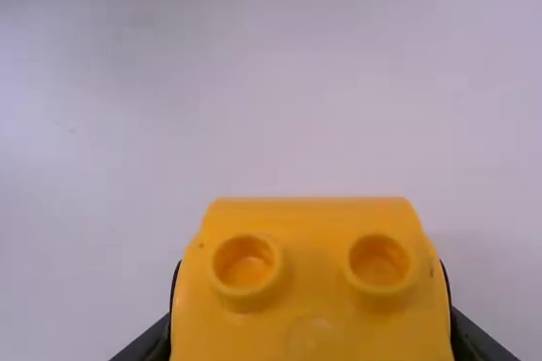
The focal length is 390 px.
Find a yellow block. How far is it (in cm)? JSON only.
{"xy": [316, 292], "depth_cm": 7.1}
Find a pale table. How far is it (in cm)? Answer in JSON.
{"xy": [311, 86], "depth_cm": 16.1}
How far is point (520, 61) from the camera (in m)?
0.15
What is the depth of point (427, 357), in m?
0.07
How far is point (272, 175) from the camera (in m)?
0.14
